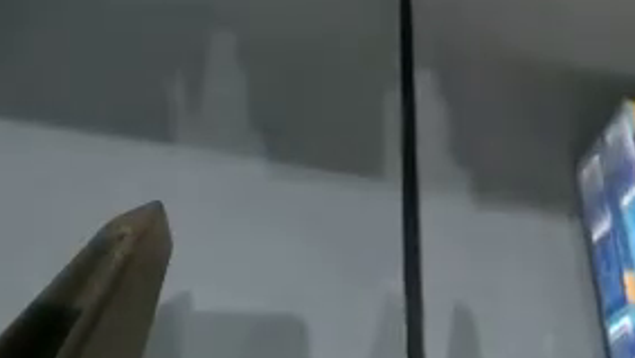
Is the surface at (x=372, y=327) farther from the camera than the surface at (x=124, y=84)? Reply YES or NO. NO
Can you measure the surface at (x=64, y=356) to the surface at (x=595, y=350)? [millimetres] approx. 241 millimeters
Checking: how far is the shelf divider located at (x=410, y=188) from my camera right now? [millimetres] approx. 311 millimeters
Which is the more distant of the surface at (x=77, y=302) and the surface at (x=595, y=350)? the surface at (x=595, y=350)
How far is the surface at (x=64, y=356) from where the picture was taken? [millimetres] approx. 89 millimeters
